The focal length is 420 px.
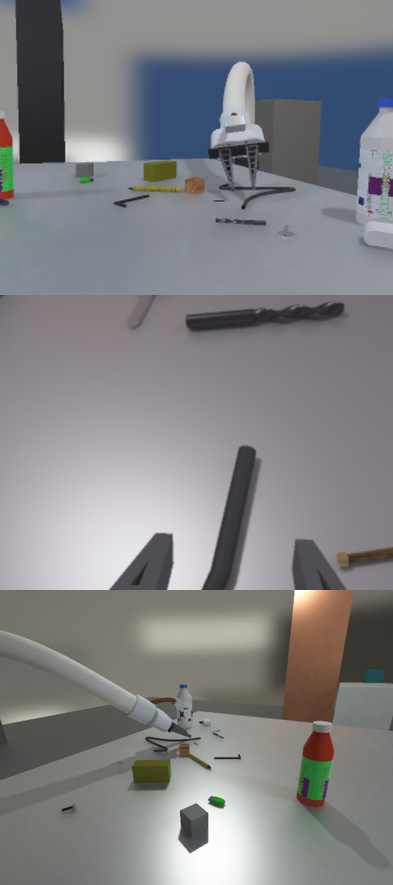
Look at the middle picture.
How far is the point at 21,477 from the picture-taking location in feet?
0.556

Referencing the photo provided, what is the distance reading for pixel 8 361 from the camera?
213mm

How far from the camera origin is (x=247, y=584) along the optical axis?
12.6 centimetres

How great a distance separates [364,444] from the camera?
0.146 metres

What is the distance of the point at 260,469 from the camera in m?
0.149

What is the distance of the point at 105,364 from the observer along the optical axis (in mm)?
198
